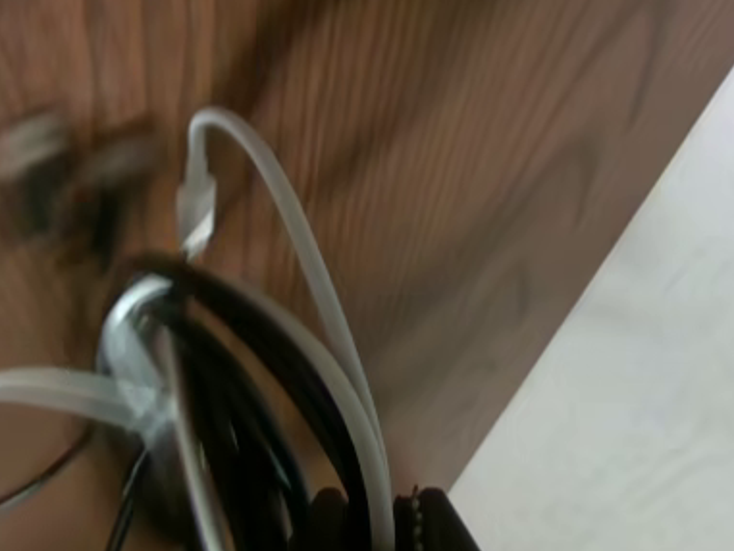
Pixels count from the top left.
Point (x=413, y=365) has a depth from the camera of 464 millimeters.
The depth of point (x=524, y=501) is 724 millimeters.
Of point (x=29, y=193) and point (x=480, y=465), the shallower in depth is point (x=29, y=193).
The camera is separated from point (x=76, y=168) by 204 millimeters.
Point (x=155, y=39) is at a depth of 184 millimeters.
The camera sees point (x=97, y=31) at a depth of 175 millimeters.
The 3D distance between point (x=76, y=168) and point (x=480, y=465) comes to 700 millimeters.
